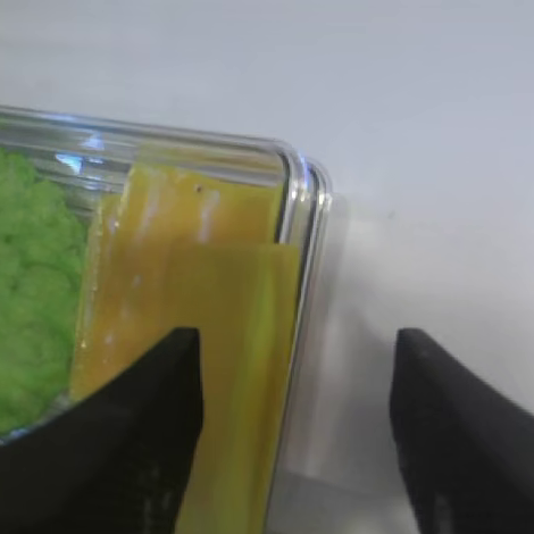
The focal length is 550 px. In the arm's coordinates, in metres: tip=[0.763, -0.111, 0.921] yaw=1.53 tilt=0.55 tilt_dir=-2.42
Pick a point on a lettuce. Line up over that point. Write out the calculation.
Lettuce: at (8, 243)
Spot straight below the gripper: (382, 330)
Gap right in the picture: about -0.133 m
Gap up in the picture: about 0.030 m
Picture right, in the arm's axes = (cos(yaw), sin(yaw)) = (cos(1.53), sin(1.53)) = (0.041, 0.999)
Picture up, in the arm's axes = (-sin(yaw), cos(yaw)) = (-0.999, 0.041)
Move = gap right * picture right + gap up * picture up = -0.133 * (0.041, 0.999) + 0.030 * (-0.999, 0.041) = (-0.035, -0.132) m
New position = tip + move = (0.763, -0.111) + (-0.035, -0.132) = (0.728, -0.243) m
Distance to move = sqrt((-0.035)^2 + (-0.132)^2) = 0.137 m
Lined up before moving (within 0.02 m)? 0.137 >= 0.02, so no
